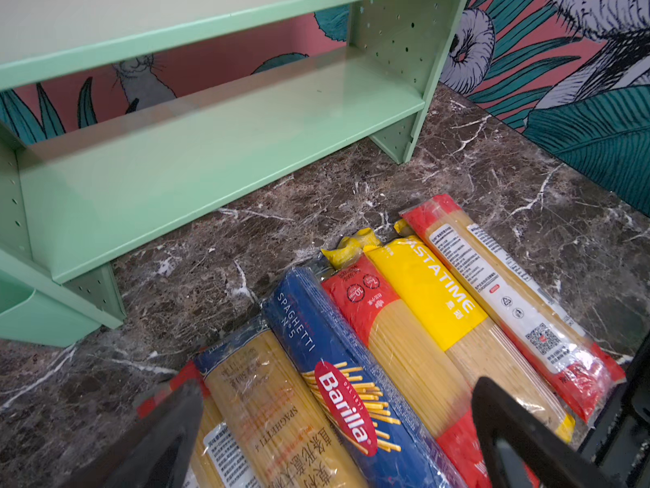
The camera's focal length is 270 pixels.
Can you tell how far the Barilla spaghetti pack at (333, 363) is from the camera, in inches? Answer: 10.6 in
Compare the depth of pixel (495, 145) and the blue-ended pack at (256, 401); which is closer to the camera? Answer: The blue-ended pack at (256, 401)
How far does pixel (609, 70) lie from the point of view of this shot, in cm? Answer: 46.5 cm
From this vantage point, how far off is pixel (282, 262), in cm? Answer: 40.7 cm
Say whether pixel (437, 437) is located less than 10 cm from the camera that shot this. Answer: No
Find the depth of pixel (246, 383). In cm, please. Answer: 27.7 cm
